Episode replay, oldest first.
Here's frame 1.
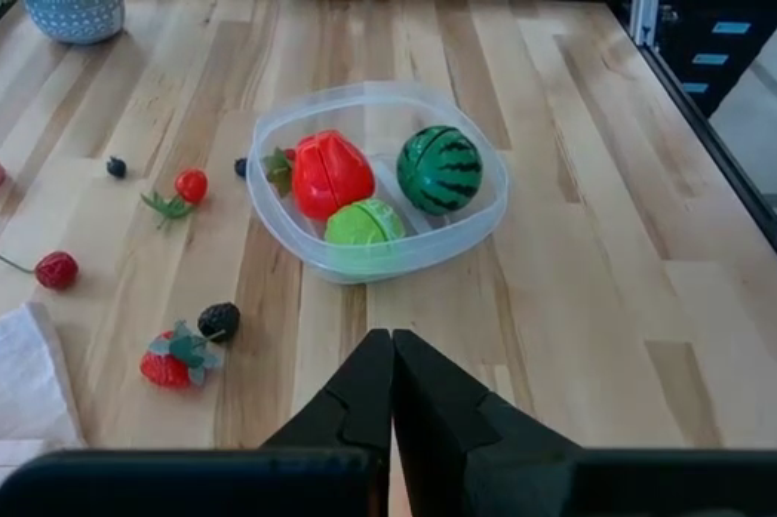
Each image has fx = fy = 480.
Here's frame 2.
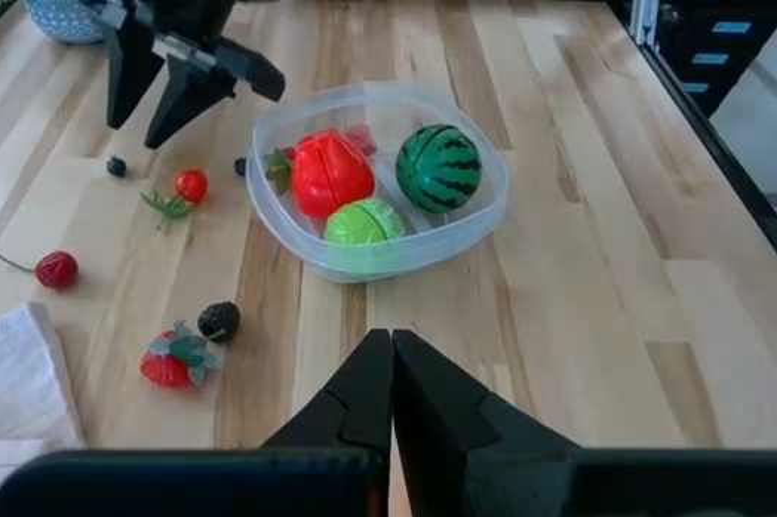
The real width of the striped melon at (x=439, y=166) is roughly 6 cm.
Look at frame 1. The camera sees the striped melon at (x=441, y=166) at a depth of 32 cm.
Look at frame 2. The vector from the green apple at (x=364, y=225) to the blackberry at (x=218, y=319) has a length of 11 cm.
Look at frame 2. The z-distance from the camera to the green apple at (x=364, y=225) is 30 cm.
